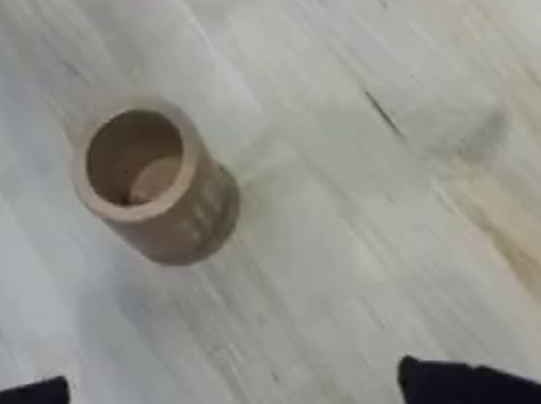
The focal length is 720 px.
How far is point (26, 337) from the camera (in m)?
0.36
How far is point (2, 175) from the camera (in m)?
0.39
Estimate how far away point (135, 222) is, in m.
0.30
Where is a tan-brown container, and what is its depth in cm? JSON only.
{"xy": [133, 145], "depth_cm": 33.4}
